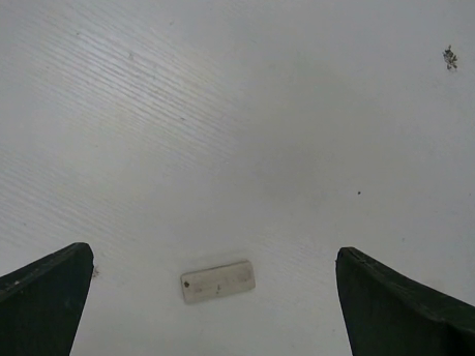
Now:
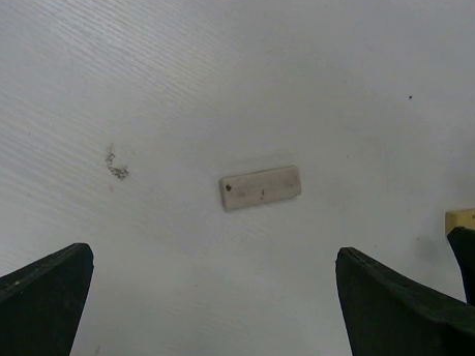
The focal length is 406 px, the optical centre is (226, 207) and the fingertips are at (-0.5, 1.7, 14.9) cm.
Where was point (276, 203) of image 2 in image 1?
[232, 295]
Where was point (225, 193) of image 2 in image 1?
[184, 288]
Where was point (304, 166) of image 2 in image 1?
[258, 260]
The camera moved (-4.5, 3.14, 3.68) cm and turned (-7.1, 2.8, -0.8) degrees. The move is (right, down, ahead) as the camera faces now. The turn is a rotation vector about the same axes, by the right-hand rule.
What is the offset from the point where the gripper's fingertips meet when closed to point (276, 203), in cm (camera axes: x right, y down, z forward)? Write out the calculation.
In image 1: (232, 295)
Lens distortion: small
With the camera's turn undone = (232, 295) rotated by (7.1, -2.8, 0.8) degrees = (211, 243)
Disparity in x = 211 - 276 = -65 px
Pixels from centre = 211 - 226 = -15 px
Depth = (focal length × move right - pixels from centre × move ahead) / disparity = (406 × (-4.5) - (-15) × 3.68) / (-65) = (-1827 - (-55.2)) / (-65) = -1771.8 / (-65) = 27.3 cm
Right of the camera = (x - centre x) × depth / focal length = (276 - 226) × 27.3 / 406 = 3.4 cm
Down from the camera = (y - centre y) × depth / focal length = (203 - 207) × 27.3 / 406 = -0.3 cm
Offset = (right, down, depth) - fingertips = (3.4, -0.3, 27.3) - (-0.5, 1.7, 14.9) = (3.9, -2.0, 12.4) cm
Between the fingers? no
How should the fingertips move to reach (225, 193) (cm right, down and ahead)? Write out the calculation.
In image 1: (184, 288)
Lens distortion: small
With the camera's turn undone = (184, 288) rotated by (7.1, -2.8, 0.8) degrees = (164, 236)
Disparity in x = 164 - 225 = -61 px
Pixels from centre = 164 - 226 = -62 px
Depth = (focal length × move right - pixels from centre × move ahead) / disparity = (406 × (-4.5) - (-62) × 3.68) / (-61) = (-1827 - (-228.16)) / (-61) = -1598.84 / (-61) = 26.2 cm
Right of the camera = (x - centre x) × depth / focal length = (225 - 226) × 26.2 / 406 = -0.1 cm
Down from the camera = (y - centre y) × depth / focal length = (193 - 207) × 26.2 / 406 = -0.9 cm
Offset = (right, down, depth) - fingertips = (-0.1, -0.9, 26.2) - (-0.5, 1.7, 14.9) = (0.4, -2.6, 11.3) cm
Between the fingers? no
